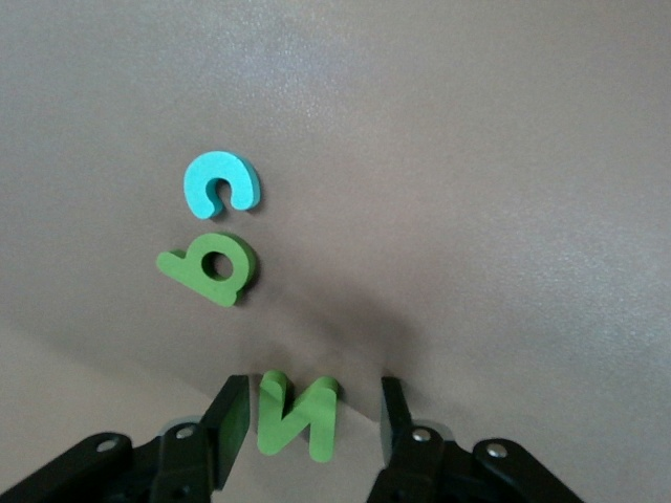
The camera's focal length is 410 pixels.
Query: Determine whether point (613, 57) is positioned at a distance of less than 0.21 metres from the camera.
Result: Yes
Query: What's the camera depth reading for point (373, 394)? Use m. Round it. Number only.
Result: 0.15
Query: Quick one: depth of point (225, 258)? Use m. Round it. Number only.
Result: 0.15
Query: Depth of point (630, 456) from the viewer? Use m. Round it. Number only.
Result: 0.15
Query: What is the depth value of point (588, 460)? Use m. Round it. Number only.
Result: 0.15
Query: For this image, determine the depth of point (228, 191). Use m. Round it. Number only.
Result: 0.15
